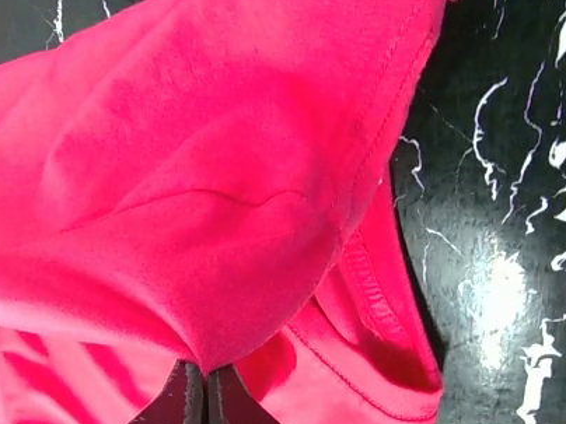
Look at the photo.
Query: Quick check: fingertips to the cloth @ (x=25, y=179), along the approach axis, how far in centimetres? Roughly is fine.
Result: 12
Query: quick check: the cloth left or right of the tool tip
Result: left
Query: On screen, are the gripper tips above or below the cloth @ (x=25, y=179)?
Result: below
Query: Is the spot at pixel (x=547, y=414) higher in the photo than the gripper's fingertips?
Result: no
